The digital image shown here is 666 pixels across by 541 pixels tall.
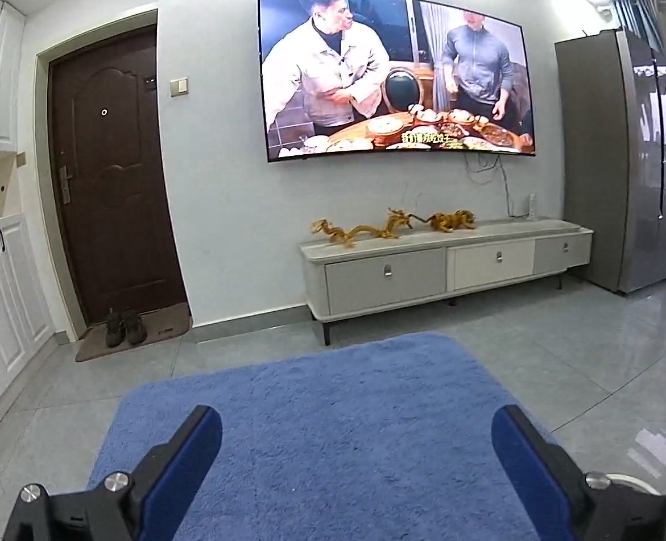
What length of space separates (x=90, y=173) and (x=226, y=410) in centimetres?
216.4

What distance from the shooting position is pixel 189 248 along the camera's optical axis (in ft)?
5.13

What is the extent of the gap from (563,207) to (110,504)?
2.62 m

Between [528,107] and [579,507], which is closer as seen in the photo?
[579,507]

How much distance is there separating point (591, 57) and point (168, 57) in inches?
94.35

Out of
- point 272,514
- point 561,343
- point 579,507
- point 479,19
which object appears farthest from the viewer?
point 479,19

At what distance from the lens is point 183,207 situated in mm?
1504

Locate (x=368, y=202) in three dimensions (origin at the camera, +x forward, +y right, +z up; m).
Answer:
(1.683, 0.169, 0.333)

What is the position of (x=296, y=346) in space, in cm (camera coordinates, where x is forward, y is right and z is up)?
(155.1, -16.7, -34.3)

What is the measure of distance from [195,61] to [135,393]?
1474 mm

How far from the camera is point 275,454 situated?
0.36 m

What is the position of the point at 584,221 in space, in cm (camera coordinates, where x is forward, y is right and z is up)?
(186.6, 164.8, 37.9)

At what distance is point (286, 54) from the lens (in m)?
1.34

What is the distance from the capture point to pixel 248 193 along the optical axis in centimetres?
154.7

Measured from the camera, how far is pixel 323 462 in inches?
13.58

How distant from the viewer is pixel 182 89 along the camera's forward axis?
135.0 centimetres

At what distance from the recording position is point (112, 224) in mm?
1941

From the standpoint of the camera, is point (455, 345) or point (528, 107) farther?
point (528, 107)

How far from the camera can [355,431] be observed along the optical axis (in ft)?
1.27

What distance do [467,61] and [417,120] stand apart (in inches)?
19.77

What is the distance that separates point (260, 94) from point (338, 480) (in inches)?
60.99

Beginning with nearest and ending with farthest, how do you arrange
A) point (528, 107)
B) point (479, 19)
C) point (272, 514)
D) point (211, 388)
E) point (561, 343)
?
point (272, 514) < point (211, 388) < point (561, 343) < point (479, 19) < point (528, 107)

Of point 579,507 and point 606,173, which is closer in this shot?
point 579,507
